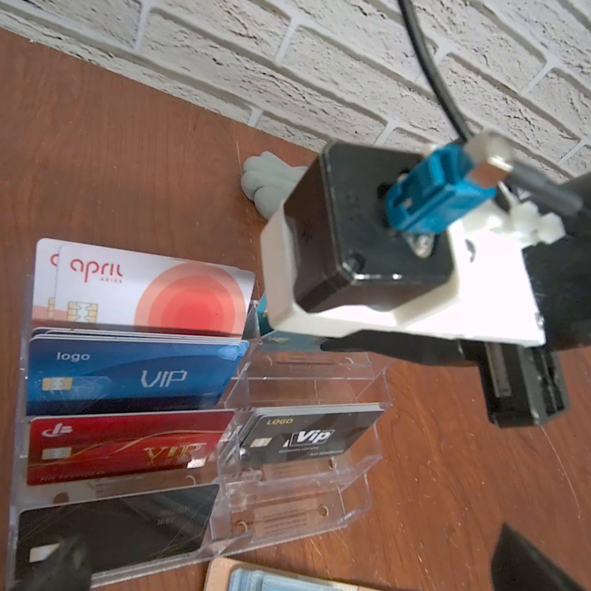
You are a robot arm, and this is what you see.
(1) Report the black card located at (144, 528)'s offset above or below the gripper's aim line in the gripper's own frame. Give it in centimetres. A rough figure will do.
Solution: Move 9 centimeters down.
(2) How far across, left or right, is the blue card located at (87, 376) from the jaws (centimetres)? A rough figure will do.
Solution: Should be 9 centimeters to the left.
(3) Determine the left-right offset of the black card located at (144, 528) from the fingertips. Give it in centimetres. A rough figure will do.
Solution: Best guess: 7 centimeters to the left.
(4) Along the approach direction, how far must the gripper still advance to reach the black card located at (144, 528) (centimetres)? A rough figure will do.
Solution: Still 7 centimeters.
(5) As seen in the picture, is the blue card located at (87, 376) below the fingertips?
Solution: No.
